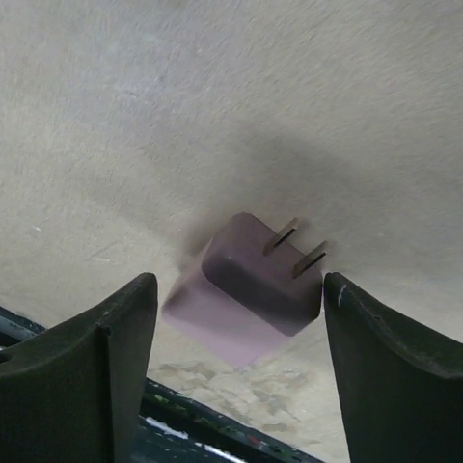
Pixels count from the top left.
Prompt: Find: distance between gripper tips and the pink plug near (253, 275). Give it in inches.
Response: 0.5 inches

